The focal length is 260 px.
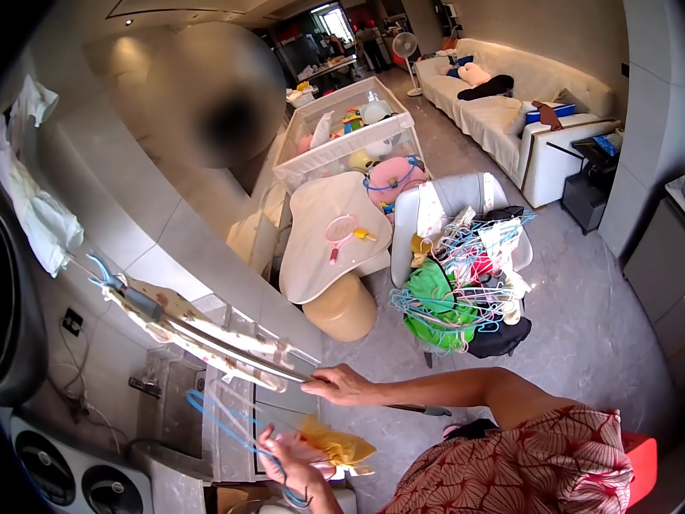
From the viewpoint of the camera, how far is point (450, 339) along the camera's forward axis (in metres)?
0.837

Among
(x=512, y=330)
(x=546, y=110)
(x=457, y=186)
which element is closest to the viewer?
(x=512, y=330)

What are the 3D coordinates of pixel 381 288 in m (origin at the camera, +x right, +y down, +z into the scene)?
(0.251, 0.201, 1.688)

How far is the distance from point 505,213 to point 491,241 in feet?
0.381

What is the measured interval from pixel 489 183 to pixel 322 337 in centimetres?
131.0

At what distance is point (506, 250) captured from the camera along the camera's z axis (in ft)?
2.730

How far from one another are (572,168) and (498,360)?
1.335 metres

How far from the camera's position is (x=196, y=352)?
403mm

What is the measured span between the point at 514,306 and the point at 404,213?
0.552 meters

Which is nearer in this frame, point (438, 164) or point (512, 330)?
point (512, 330)

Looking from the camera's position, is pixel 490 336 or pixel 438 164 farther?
pixel 438 164

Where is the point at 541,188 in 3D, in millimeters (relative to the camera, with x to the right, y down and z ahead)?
(1253, -445, 1283)

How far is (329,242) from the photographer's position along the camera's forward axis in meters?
1.573

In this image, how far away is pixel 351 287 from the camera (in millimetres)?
1415

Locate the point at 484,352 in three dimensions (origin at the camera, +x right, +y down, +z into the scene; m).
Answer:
(0.549, 0.380, 0.876)

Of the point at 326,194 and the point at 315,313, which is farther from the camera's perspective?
the point at 326,194

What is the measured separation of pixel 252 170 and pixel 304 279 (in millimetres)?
1151

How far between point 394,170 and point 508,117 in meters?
1.076

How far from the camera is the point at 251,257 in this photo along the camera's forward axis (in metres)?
1.567

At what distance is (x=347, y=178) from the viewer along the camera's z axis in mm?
1904

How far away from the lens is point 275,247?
1.839 m

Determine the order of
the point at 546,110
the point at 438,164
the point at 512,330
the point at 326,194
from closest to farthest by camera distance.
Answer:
the point at 512,330 < the point at 546,110 < the point at 326,194 < the point at 438,164

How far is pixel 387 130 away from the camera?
1.862 m
